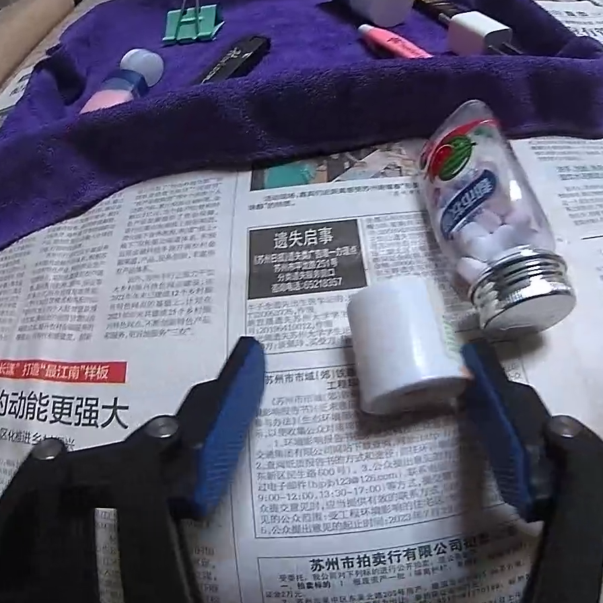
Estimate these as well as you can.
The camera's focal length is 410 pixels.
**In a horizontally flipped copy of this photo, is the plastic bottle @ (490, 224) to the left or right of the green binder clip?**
Left

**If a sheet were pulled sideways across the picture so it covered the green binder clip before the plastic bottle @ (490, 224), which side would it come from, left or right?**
Left

